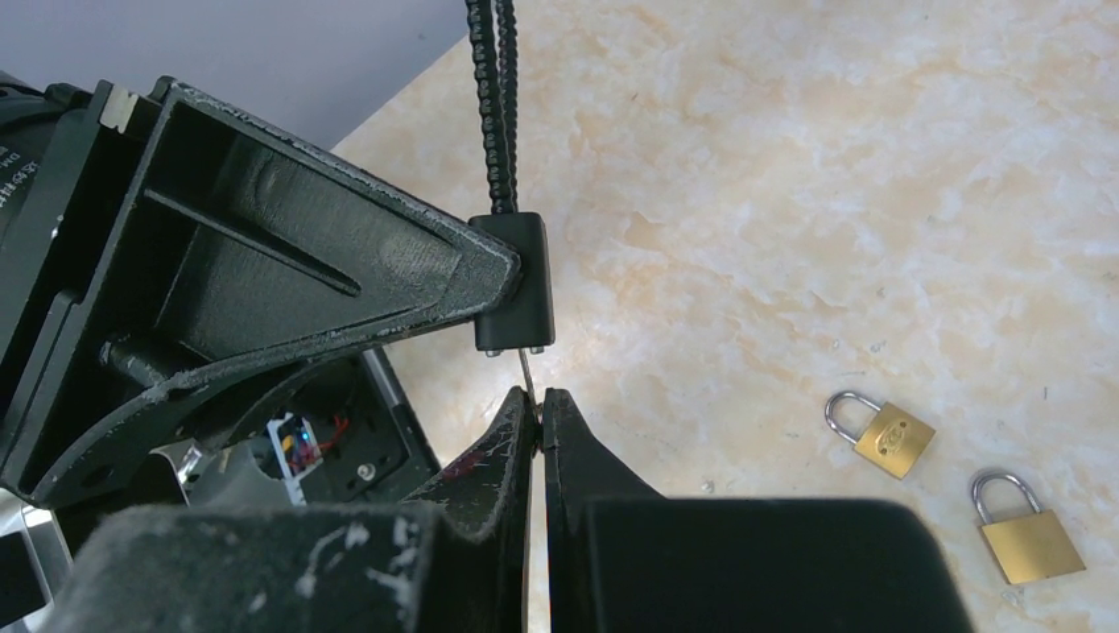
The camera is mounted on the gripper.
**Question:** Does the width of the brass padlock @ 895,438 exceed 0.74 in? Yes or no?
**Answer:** yes

